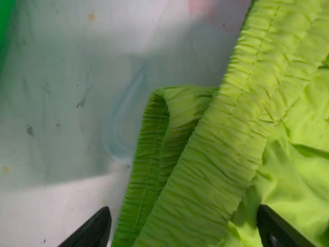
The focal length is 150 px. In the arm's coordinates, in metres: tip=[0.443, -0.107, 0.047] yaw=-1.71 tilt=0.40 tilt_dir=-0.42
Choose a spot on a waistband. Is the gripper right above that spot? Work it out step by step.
Waistband: at (241, 109)
Where the gripper would land: (177, 183)
Error right in the image ≈ 0.031 m
Error up in the image ≈ 0.059 m
Image right, in the arm's axes = (cos(yaw), sin(yaw)) = (cos(-1.71), sin(-1.71)) = (-0.139, -0.990)
Image up, in the arm's axes = (-sin(yaw), cos(yaw)) = (0.990, -0.139)
Move = error right × image right + error up × image up = 0.031 × (-0.139, -0.990) + 0.059 × (0.990, -0.139) = (0.054, -0.039) m
New position = tip + move = (0.443, -0.107) + (0.054, -0.039) = (0.497, -0.146) m
Length of the move = √(0.054² + (-0.039)²) = 0.067 m
Lined up (within 0.02 m)? 0.067 ≥ 0.02, so no
